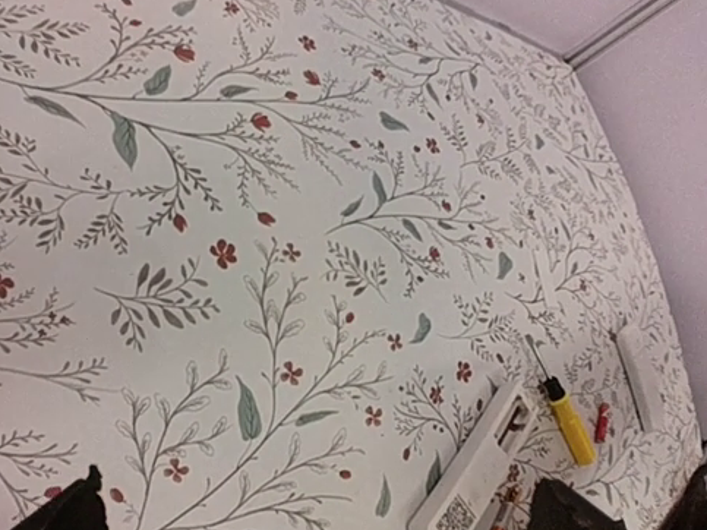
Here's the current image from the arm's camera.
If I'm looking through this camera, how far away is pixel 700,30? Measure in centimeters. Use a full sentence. From where the picture was taken, pixel 700,30 is about 64.7cm away.
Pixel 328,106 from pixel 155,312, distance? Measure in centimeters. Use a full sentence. The segment joining pixel 328,106 and pixel 155,312 has a length of 21.5cm.
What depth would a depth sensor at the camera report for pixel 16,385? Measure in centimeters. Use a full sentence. The distance from the camera to pixel 16,385 comes out to 19.1cm.
